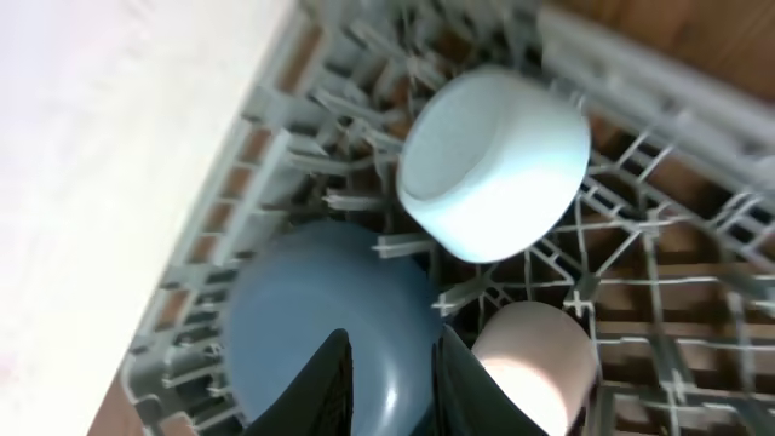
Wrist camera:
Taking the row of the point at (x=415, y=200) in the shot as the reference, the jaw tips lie below it.
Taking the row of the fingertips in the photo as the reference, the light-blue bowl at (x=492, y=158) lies above it.
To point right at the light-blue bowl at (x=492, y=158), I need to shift 54 mm right and 15 mm up.
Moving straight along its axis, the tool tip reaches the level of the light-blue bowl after 122 mm.
